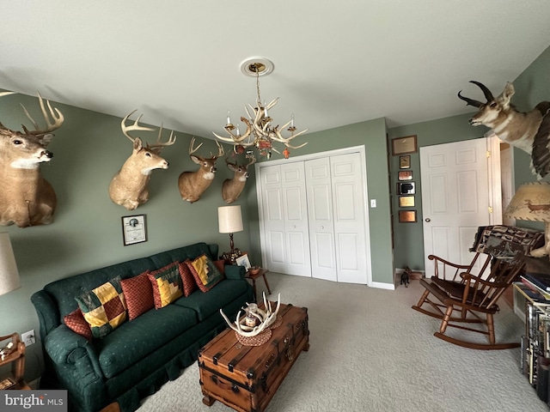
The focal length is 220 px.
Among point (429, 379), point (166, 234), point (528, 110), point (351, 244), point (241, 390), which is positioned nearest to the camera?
point (241, 390)

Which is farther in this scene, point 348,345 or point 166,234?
point 166,234

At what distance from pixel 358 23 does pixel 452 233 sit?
326 centimetres

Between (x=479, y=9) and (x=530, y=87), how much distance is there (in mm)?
1207

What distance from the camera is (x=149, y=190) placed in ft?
8.97

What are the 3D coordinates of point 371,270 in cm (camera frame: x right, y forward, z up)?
(148, 335, -99)

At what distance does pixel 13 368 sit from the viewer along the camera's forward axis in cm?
155

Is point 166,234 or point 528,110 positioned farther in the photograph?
point 166,234

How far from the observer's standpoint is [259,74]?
1832 millimetres

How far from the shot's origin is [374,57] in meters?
1.72

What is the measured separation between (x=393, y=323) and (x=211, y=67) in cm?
302

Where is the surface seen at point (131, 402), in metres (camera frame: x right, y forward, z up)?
(-1.02, 1.56, -1.41)

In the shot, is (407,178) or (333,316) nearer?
(333,316)

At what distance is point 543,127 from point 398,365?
6.93 ft

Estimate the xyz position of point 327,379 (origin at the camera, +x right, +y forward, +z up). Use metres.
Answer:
(0.41, 1.70, -1.35)

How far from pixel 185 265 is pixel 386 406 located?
2.18m

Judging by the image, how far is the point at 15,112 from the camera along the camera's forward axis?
1.86 metres

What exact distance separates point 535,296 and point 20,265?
3947mm

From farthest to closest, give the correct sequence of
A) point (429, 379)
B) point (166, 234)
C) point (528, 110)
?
point (166, 234), point (528, 110), point (429, 379)

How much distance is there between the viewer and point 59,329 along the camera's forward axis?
5.40 ft

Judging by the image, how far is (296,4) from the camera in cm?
121

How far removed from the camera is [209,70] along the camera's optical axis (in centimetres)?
176

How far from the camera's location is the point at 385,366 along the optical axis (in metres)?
1.79
